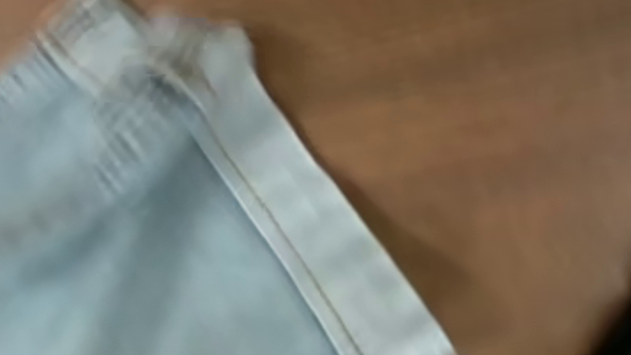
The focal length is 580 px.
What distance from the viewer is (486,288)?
0.219 m

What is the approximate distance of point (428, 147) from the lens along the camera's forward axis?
0.740 feet

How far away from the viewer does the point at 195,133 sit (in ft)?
0.779

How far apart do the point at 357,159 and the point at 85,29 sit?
0.130 metres

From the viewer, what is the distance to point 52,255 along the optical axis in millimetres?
241

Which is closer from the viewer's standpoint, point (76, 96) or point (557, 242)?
point (557, 242)

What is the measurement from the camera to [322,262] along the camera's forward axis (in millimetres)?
228

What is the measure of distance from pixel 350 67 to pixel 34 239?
0.152m

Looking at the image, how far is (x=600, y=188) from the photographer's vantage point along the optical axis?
21.7cm

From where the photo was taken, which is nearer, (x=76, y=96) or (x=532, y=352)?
(x=532, y=352)

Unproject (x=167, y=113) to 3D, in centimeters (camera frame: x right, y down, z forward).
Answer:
(-6.2, -2.6, 23.9)

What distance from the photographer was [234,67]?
23.7cm

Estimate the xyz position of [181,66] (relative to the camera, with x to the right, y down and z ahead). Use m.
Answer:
(-0.056, -0.046, 0.240)

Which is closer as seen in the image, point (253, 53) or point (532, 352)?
point (532, 352)

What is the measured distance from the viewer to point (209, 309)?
0.232 m

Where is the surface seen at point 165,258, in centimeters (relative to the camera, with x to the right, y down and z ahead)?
(-6.2, 3.4, 23.5)

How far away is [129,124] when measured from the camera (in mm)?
241

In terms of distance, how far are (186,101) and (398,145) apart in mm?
89

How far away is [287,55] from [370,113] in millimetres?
42

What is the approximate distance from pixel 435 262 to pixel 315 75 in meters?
0.088

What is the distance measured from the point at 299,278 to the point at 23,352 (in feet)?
0.404
